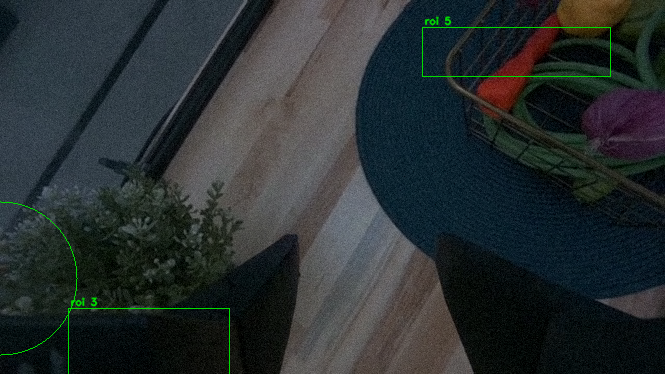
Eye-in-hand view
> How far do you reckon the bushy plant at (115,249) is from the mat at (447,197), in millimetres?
~292 mm
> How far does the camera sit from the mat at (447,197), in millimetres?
~348 mm
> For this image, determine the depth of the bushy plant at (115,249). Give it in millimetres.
~223 mm
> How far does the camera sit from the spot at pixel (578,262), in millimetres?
~306 mm
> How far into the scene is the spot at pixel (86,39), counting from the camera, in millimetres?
~1797 mm
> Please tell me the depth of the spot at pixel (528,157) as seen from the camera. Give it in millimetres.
~316 mm
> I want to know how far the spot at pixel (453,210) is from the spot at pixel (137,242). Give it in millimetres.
~280 mm
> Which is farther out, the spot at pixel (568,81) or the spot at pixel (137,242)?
The spot at pixel (568,81)
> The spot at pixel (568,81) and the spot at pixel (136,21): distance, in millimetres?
~2048 mm
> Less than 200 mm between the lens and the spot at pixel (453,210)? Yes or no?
No
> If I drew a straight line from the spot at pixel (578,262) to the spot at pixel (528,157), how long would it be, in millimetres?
~106 mm
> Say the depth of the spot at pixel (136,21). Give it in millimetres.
~1731 mm
